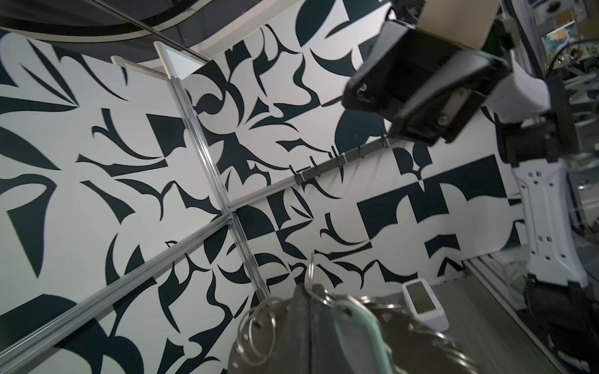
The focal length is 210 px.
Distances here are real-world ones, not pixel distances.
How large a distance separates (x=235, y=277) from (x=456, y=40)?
84.0cm

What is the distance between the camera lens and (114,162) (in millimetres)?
511

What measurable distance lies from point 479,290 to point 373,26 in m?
0.759

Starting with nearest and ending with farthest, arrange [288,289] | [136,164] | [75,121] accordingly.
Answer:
[75,121] → [136,164] → [288,289]

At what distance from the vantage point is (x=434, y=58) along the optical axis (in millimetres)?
163

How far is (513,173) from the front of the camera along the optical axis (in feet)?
1.314

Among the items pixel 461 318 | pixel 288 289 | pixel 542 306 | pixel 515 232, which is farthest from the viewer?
pixel 288 289

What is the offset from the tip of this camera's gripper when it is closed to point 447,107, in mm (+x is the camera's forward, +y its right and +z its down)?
(64, 106, -101)

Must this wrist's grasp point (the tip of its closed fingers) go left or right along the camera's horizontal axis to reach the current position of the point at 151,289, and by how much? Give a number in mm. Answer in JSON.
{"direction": "left", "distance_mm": 374}

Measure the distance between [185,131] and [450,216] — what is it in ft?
3.115

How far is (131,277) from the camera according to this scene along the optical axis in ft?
1.445

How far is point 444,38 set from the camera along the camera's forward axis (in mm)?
157

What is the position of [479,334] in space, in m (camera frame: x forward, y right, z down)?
(0.467, 0.383, 0.326)

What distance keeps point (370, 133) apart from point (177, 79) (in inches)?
28.52

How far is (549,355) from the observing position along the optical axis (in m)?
0.383

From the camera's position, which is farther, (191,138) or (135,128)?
(191,138)

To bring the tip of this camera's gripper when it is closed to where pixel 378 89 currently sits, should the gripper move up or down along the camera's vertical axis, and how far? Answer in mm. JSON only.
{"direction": "up", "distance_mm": 122}

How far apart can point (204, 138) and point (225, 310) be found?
57.3 cm

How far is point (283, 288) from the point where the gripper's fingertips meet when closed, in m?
0.843

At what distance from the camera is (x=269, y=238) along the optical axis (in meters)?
0.823

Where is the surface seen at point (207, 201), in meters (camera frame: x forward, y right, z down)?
(0.761, -0.362, 0.077)

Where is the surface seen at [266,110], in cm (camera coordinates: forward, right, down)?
(73.6, -14.4, -22.5)

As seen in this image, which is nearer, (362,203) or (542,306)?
(542,306)

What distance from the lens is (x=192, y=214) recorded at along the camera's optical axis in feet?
2.235

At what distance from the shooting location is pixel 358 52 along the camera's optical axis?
64.7 centimetres

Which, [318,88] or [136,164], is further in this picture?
[318,88]

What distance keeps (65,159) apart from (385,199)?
812 mm
